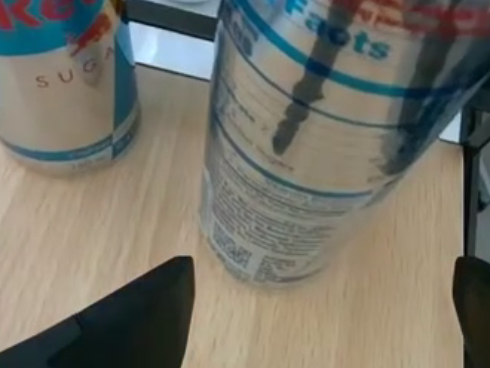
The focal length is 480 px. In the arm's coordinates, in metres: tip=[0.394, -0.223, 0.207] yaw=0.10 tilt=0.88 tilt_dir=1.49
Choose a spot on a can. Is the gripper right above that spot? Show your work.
Can: at (349, 113)
Going straight down, the gripper lands at: (270, 334)
Error right in the image ≈ -0.006 m (measured parallel to the ground, though from here the point appears right of the landing spot)
Error up in the image ≈ 0.015 m
Image right, in the arm's axes = (cos(yaw), sin(yaw)) = (cos(0.10), sin(0.10)) = (0.995, 0.100)
Image up, in the arm's axes = (-sin(yaw), cos(yaw)) = (-0.100, 0.995)
Move = error right * image right + error up * image up = -0.006 * (0.995, 0.100) + 0.015 * (-0.100, 0.995) = (-0.007, 0.014) m
Target = tip + move = (0.394, -0.223) + (-0.007, 0.014) = (0.387, -0.209) m
Length of the move = sqrt((-0.007)^2 + 0.014^2) = 0.016 m
Lined up (within 0.02 m)? 0.016 < 0.02, so yes
